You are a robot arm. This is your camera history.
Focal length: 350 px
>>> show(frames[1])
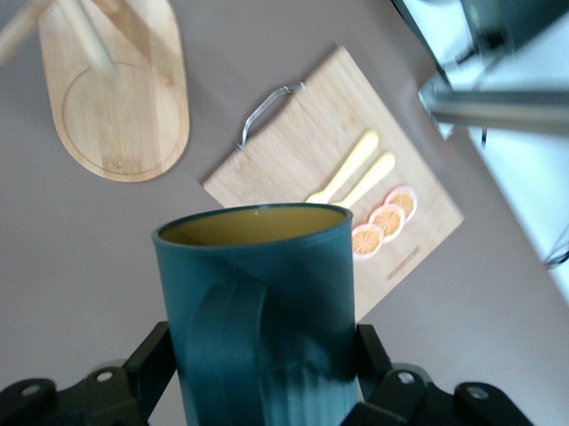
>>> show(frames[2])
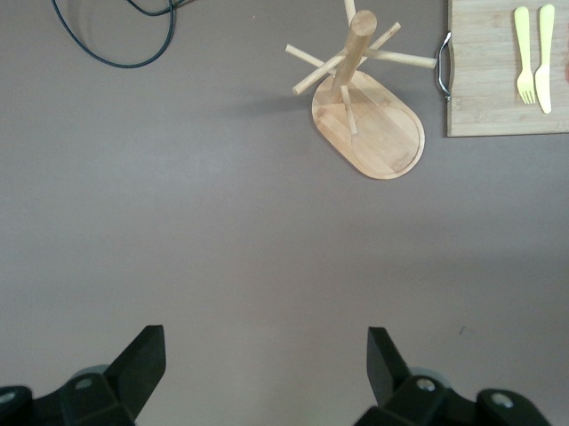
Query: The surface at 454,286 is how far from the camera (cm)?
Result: 63.5
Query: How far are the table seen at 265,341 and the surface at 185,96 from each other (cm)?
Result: 48.3
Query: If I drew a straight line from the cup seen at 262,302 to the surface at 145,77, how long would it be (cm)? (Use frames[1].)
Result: 34.9
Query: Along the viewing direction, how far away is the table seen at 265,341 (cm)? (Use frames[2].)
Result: 66.2
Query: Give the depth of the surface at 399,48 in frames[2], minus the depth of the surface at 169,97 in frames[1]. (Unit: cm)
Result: 21.9
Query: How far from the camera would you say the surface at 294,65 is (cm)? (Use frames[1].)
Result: 41.4
